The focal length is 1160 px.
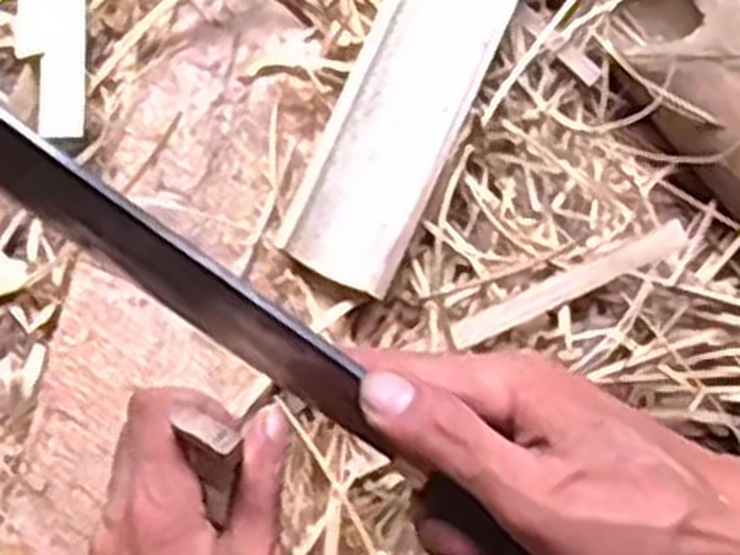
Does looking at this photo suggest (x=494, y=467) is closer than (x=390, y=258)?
Yes

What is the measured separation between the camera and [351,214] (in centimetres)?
62.5

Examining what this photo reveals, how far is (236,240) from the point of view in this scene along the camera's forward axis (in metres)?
0.638

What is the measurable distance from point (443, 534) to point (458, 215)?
0.312 meters

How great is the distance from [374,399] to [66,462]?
0.314 meters

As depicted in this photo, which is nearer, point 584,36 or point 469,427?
point 469,427

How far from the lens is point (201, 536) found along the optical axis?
40.1cm

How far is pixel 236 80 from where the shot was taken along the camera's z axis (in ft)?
2.168

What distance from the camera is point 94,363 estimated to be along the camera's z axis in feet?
2.058

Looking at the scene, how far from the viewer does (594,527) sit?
1.084 ft

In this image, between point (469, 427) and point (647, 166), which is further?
point (647, 166)

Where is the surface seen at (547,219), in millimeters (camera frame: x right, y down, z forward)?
(101, -33, 660)

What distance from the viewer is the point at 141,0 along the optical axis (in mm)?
721

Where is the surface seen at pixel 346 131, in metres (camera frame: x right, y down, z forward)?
(-0.013, -0.080, 0.636)

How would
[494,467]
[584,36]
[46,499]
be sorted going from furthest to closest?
[584,36], [46,499], [494,467]

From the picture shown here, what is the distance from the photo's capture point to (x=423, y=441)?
343 millimetres

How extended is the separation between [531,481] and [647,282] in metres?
0.334

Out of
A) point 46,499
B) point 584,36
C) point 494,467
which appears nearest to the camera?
point 494,467

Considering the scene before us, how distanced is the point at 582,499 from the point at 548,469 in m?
0.013

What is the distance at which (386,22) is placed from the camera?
2.136 ft

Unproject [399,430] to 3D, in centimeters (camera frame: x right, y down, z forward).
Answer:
(0.9, 4.6, 34.6)

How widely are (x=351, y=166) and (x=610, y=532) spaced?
33.8 cm

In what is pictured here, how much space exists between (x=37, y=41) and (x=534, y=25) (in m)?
0.290
